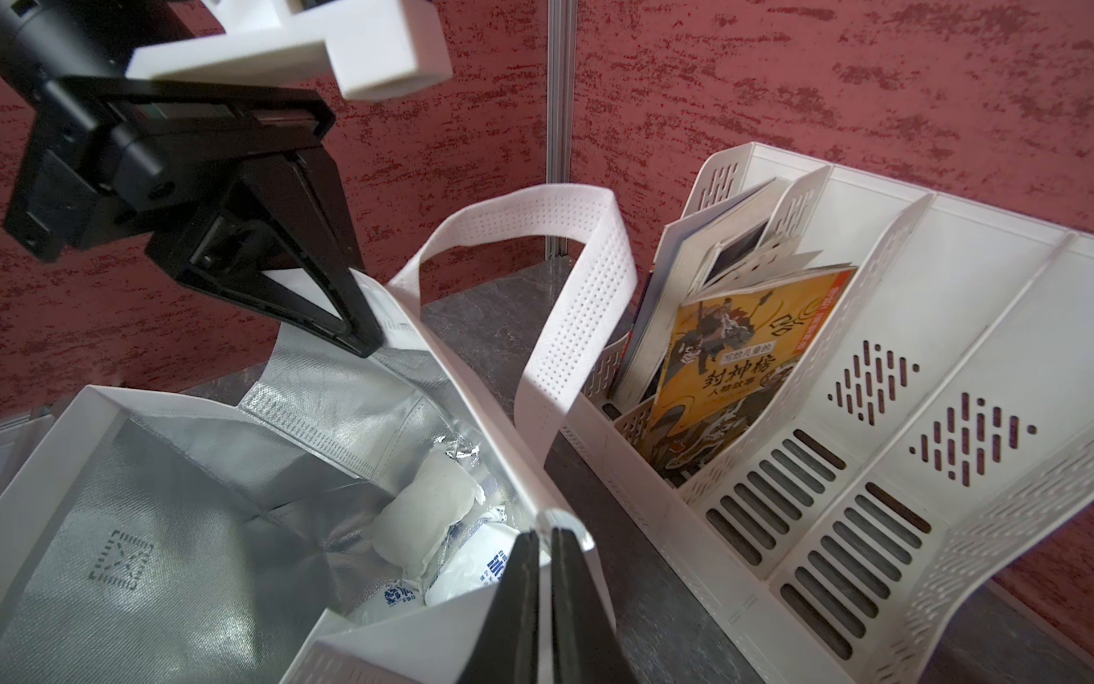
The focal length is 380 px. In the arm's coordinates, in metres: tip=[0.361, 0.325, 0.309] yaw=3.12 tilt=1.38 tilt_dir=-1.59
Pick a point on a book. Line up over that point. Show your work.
Book: pixel (746, 329)
Going straight down, the gripper lands at: (542, 553)
Error right in the image ≈ 0.163 m
Error up in the image ≈ 0.203 m
Image right, in the arm's axes = (cos(yaw), sin(yaw)) = (cos(3.12), sin(3.12)) = (-1.000, 0.022)
Image up, in the arm's axes = (-sin(yaw), cos(yaw)) = (-0.022, -1.000)
Move = error right × image right + error up × image up = 0.163 × (-1.000, 0.022) + 0.203 × (-0.022, -1.000) = (-0.167, -0.199) m
Target = tip + move = (0.361, 0.325) + (-0.167, -0.199) = (0.194, 0.126) m
Length of the move = √((-0.167)² + (-0.199)²) = 0.260 m
Lined up to begin with (within 0.02 m)? 0.260 ≥ 0.02, so no
